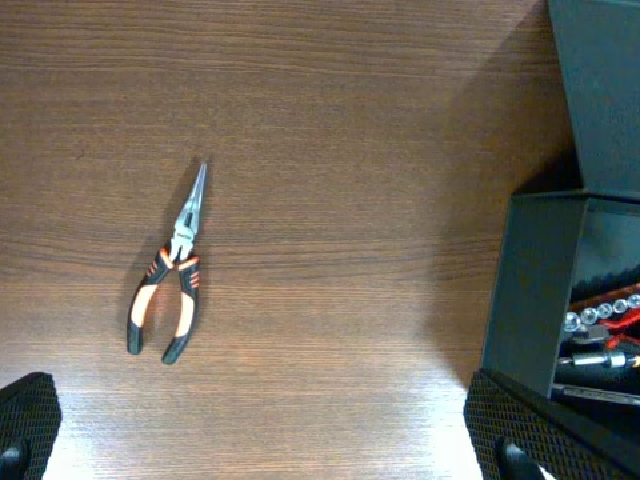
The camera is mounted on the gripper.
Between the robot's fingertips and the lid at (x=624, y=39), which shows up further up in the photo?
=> the lid at (x=624, y=39)
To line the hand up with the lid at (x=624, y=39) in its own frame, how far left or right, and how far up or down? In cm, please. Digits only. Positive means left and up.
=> -28.3, 6.6
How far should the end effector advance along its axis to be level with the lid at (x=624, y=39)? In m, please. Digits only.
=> 0.303
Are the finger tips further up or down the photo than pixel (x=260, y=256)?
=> down
